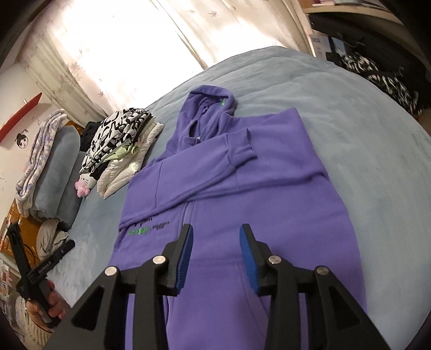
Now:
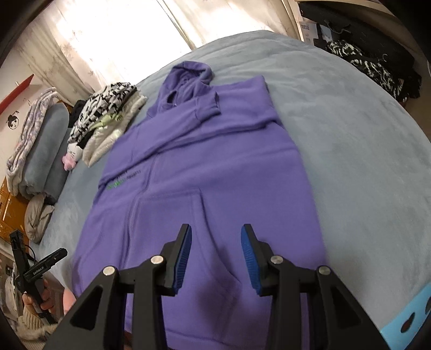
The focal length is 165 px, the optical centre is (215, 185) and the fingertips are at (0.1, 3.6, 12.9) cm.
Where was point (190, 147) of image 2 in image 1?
[226, 200]
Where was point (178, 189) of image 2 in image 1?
[221, 257]
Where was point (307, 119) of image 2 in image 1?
[350, 167]
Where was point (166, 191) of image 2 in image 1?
[207, 258]
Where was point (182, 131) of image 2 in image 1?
[215, 178]
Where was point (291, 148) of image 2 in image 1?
[343, 212]
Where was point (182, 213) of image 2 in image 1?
[230, 285]
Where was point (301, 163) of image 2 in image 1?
[352, 229]
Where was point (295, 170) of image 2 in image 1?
[348, 239]
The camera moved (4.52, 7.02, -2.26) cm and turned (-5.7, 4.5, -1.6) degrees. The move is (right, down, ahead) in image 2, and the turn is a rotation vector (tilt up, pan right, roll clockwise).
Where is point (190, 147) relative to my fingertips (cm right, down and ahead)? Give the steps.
In image 1: (226, 200)
Lens distortion: small
Corrected for the turn = (226, 200) rotated by (5.7, -4.5, 1.6) degrees = (213, 184)
Parallax in y = 184 - 147 = 37 px
Pixels from centre = 184 - 185 = -1 px
Depth = (focal length * move down - pixels from centre * move ahead) / parallax = (165 * 7.02 - (-1) * (-2.26)) / 37 = (1158.3 - 2.26) / 37 = 1156.04 / 37 = 31.2 cm
Right of the camera ≈ -5.0 cm
Down from the camera ≈ -7.5 cm
From the fingertips = (right, down, depth) - fingertips = (-5.0, -7.5, 31.2) - (0.1, 3.6, 12.9) = (-5.1, -11.1, 18.3) cm
Is that point where the fingertips would close? no
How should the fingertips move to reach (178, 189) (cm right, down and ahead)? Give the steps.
In image 1: (221, 257)
Lens distortion: too large to triangulate
Depth ≈ 24.4 cm
Right of the camera ≈ -5.7 cm
Down from the camera ≈ 0.6 cm
From the fingertips = (right, down, depth) - fingertips = (-5.7, 0.6, 24.4) - (0.1, 3.6, 12.9) = (-5.8, -3.0, 11.5) cm
Is that point where the fingertips would close? no
